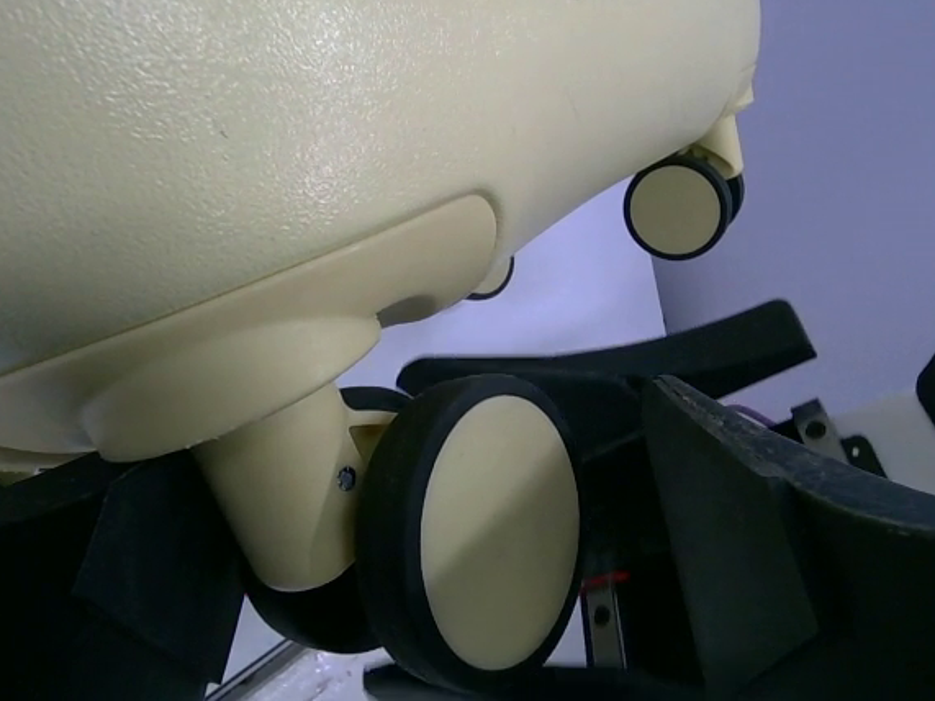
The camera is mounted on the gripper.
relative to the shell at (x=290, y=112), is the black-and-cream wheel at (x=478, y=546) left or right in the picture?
right
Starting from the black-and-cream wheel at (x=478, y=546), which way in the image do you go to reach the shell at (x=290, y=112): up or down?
up
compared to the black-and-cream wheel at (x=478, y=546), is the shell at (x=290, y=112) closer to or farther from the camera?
closer
